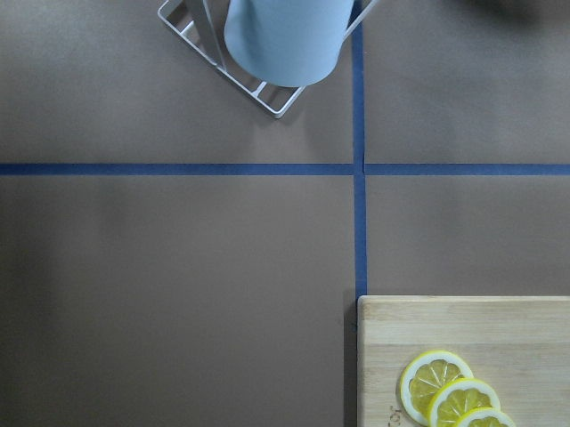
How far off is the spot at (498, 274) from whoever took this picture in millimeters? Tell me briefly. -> Somewhere near 348 millimeters.
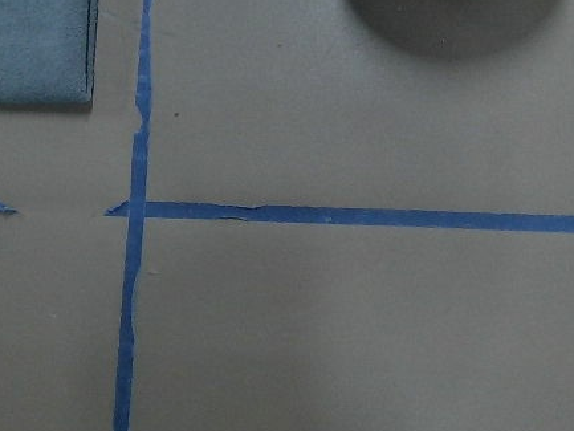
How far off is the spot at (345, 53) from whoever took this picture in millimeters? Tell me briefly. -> Somewhere near 361 millimeters.
